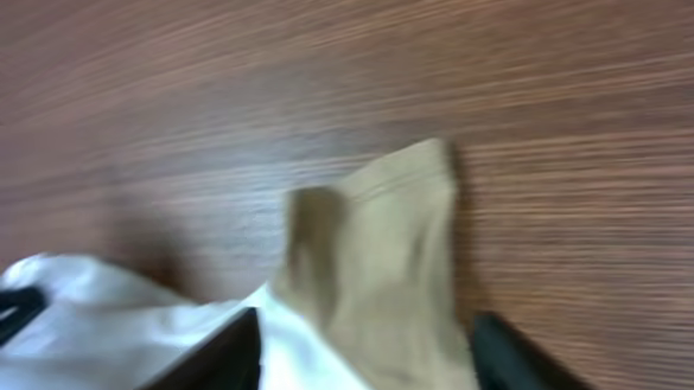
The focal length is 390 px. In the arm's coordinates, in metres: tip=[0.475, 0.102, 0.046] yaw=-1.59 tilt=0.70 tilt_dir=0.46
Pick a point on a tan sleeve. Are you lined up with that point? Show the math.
Tan sleeve: pixel (362, 280)
Spot straight below the gripper: (429, 302)
Offset right in the picture ≈ -0.027 m
Offset up in the picture ≈ 0.007 m
Picture right, in the arm's axes = (cos(yaw), sin(yaw)) = (cos(-1.59), sin(-1.59)) = (-0.019, -1.000)
Picture up, in the arm's axes = (-sin(yaw), cos(yaw)) = (1.000, -0.019)
Move = offset right × picture right + offset up × picture up = -0.027 × (-0.019, -1.000) + 0.007 × (1.000, -0.019) = (0.008, 0.027) m
Target = tip + move = (0.475, 0.102) + (0.008, 0.027) = (0.483, 0.129) m
Distance to move = √(0.008² + 0.027²) = 0.028 m
Lined up (within 0.02 m)? 0.028 ≥ 0.02, so no
